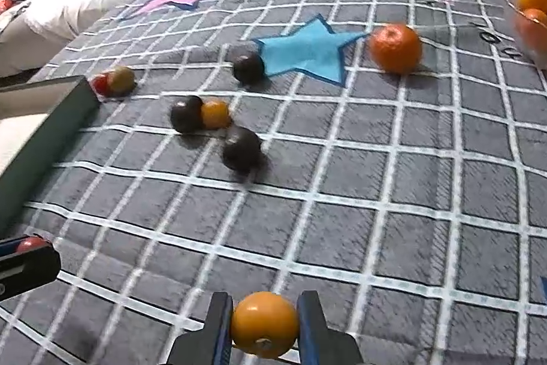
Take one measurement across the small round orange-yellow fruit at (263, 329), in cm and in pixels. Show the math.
Physical span ≈ 2.0 cm
Edge pixels: (255, 354), (275, 293)
Span in the image = √((275 − 255)² + (354 − 293)²) = 64 px
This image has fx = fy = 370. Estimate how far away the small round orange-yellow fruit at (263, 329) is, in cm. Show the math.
Depth = focal length × physical span / span in the image = 370 × 2.0 / 64 = 11.6 cm
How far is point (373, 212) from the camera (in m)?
0.182
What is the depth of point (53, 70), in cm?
42.0
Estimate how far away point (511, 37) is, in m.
0.252
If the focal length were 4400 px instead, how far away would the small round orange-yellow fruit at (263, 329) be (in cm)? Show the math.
Depth = focal length × physical span / span in the image = 4400 × 2.0 / 64 = 137.5 cm
